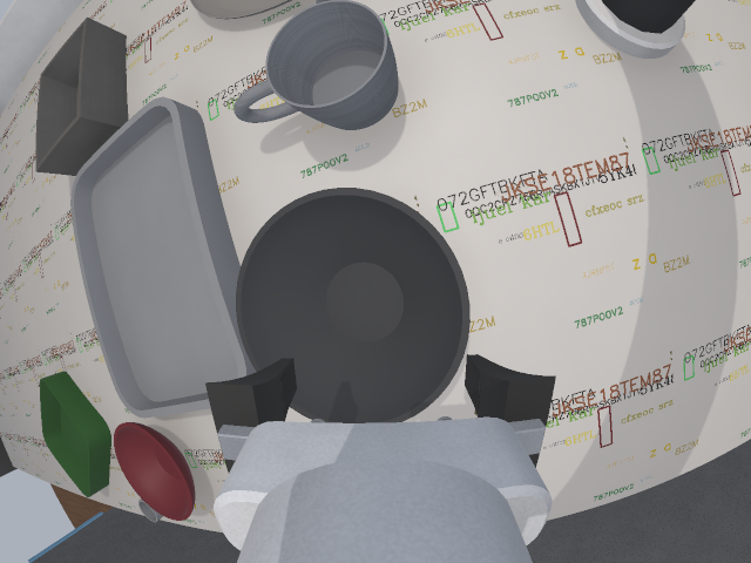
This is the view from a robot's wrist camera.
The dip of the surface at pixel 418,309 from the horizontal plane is 44 deg.
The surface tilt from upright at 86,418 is 0 deg.
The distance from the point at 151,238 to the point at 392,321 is 9.0 inches.
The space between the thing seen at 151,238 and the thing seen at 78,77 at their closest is 0.8 inches.
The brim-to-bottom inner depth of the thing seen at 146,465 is 1.3 inches.
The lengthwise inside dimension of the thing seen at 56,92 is 5.2 inches.
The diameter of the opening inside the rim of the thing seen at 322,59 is 2.8 inches.
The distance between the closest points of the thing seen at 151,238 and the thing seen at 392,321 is 1.0 inches.
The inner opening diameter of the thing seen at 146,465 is 4.4 inches.
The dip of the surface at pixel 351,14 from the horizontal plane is 88 deg.
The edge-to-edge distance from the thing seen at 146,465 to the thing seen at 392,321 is 6.4 inches.
